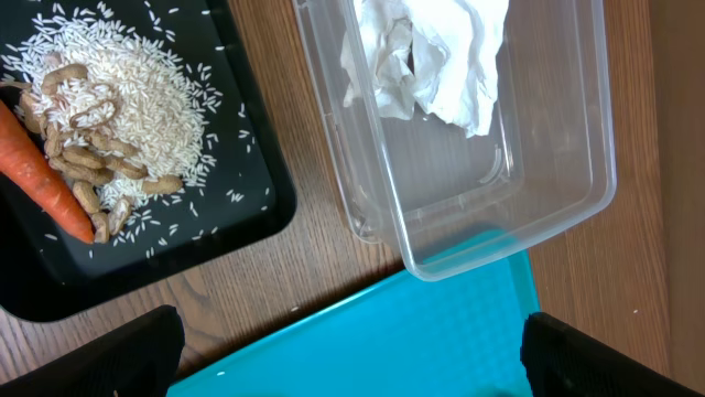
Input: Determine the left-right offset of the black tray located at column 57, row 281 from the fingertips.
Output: 20.7cm to the left
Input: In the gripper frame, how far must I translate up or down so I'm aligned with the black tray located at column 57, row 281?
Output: 8.9cm down
